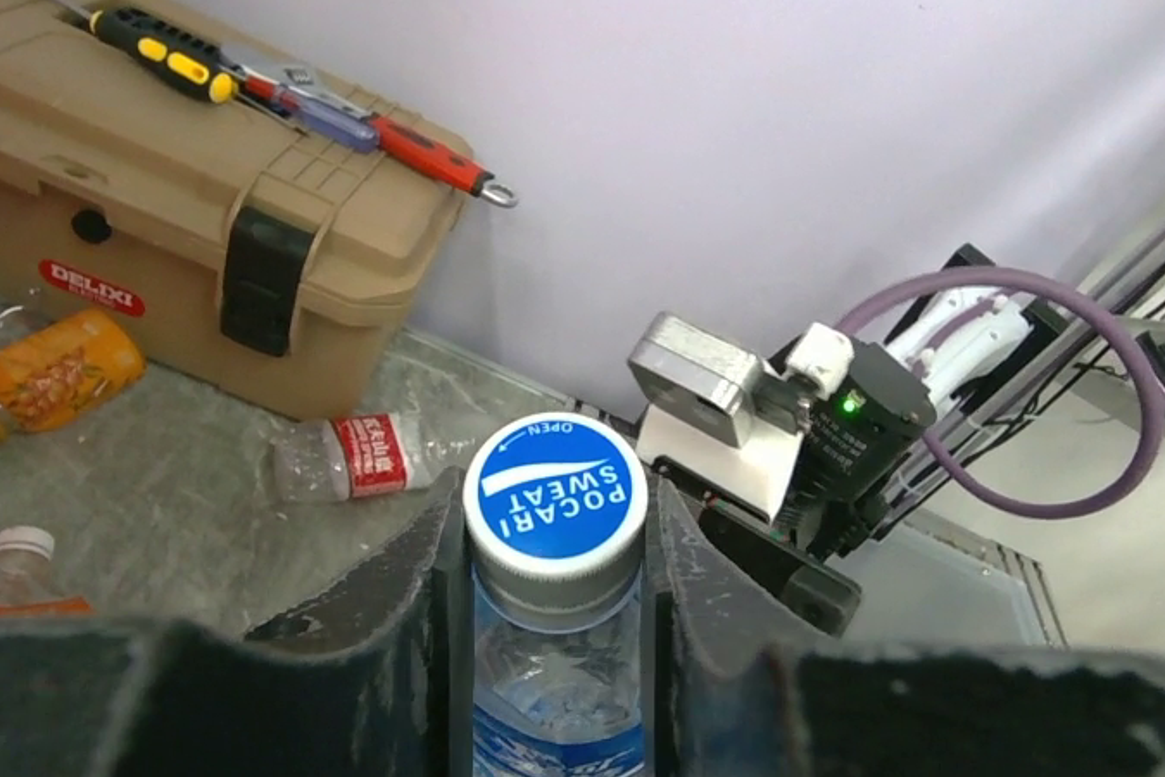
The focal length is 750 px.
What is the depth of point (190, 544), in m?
0.53
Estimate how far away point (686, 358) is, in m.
0.25
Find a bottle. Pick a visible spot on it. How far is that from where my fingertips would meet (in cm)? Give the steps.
Where the fingertips would meet: pixel (571, 489), depth ≈ 14.9 cm
Bottle: pixel (73, 363), depth ≈ 51.9 cm
Ahead = object depth - fingertip depth = 51.9 - 14.9 = 37.0 cm
Right of the fingertips ≈ -36.6 cm
Down from the fingertips ≈ -4.4 cm
Distance = sqrt(ahead^2 + right^2 + down^2) = sqrt(37.0^2 + (-36.6)^2 + (-4.4)^2) = 52.2 cm
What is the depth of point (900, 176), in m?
0.67
